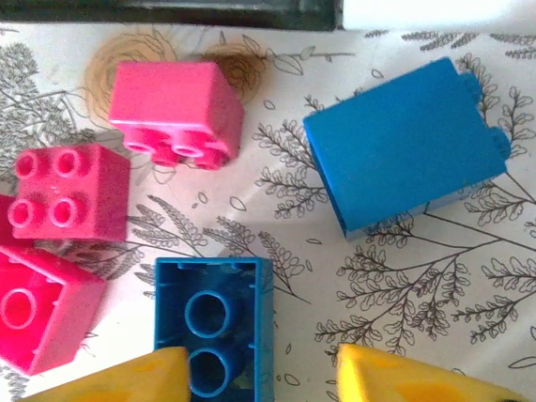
From the fingertips, the distance to the upside-down blue lego at (215, 343) comes to 21 mm.
According to the wrist camera, the larger blue lego at (407, 145) sits relative to the claw's center line at 52 mm up.
The off-center distance of the larger blue lego at (407, 145) from the gripper centerline is 34 mm to the right.
